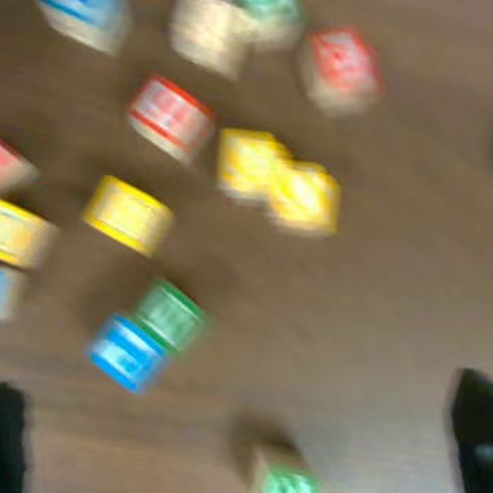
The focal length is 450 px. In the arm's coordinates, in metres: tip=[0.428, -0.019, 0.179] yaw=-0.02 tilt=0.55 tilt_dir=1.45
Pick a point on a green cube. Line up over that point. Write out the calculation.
Green cube: pixel (170, 315)
Where the gripper would land: (203, 328)
Gap right in the image ≈ -0.019 m
Gap up in the image ≈ 0.010 m
Image right, in the arm's axes = (cos(yaw), sin(yaw)) = (cos(-0.02), sin(-0.02)) = (1.000, -0.020)
Image up, in the arm's axes = (-sin(yaw), cos(yaw)) = (0.020, 1.000)
Move = gap right × image right + gap up × image up = -0.019 × (1.000, -0.020) + 0.010 × (0.020, 1.000) = (-0.019, 0.010) m
Target = tip + move = (0.428, -0.019) + (-0.019, 0.010) = (0.409, -0.009) m
Distance to move = √((-0.019)² + 0.010²) = 0.021 m
Already lined up (within 0.02 m)? 0.021 ≥ 0.02, so no
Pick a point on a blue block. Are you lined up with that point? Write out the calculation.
Blue block: pixel (128, 354)
Where the gripper would land: (203, 328)
Gap right in the image ≈ -0.042 m
Gap up in the image ≈ -0.012 m
Image right, in the arm's axes = (cos(yaw), sin(yaw)) = (cos(-0.02), sin(-0.02)) = (1.000, -0.020)
Image up, in the arm's axes = (-sin(yaw), cos(yaw)) = (0.020, 1.000)
Move = gap right × image right + gap up × image up = -0.042 × (1.000, -0.020) + (-0.012) × (0.020, 1.000) = (-0.042, -0.011) m
Target = tip + move = (0.428, -0.019) + (-0.042, -0.011) = (0.386, -0.030) m
Distance to move = √((-0.042)² + (-0.011)²) = 0.043 m
Lined up (within 0.02 m)? 0.043 ≥ 0.02, so no
